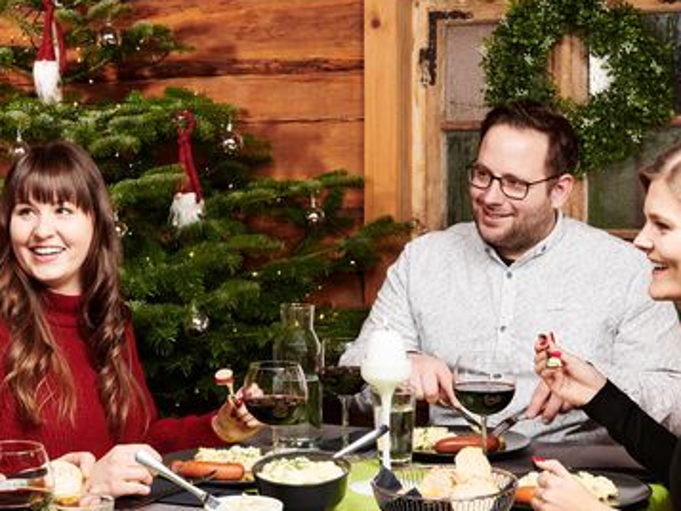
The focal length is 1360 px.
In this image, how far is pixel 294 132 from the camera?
14.8 feet

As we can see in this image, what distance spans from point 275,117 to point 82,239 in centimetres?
160

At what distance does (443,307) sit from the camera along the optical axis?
3663 millimetres

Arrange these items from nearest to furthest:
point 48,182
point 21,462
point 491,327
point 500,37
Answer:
point 21,462 < point 48,182 < point 491,327 < point 500,37

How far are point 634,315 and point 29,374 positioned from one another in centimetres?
155

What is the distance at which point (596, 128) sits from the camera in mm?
4175

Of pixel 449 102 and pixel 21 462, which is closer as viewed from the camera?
pixel 21 462

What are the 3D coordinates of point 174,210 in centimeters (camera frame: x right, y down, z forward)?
(-49, -13, 403)

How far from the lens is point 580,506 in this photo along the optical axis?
7.28ft

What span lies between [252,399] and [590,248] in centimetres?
144

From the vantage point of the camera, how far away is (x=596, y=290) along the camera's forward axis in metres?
3.56

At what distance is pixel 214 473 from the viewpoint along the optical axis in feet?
8.04

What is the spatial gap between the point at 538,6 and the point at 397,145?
60 centimetres

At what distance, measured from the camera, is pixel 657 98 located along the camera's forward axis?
4.14 metres

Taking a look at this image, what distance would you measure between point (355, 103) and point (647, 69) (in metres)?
0.91

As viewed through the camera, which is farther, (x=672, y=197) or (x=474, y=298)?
(x=474, y=298)

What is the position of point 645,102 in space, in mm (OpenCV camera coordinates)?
(902, -455, 4124)

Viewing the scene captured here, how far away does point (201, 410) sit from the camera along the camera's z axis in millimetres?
4242

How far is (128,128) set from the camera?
13.4ft

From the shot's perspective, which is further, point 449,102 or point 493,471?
point 449,102

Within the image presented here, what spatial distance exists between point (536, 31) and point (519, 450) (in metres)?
1.77

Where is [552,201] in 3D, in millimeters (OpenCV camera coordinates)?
(556, -143, 3643)

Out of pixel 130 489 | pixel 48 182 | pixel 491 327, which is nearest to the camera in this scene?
pixel 130 489
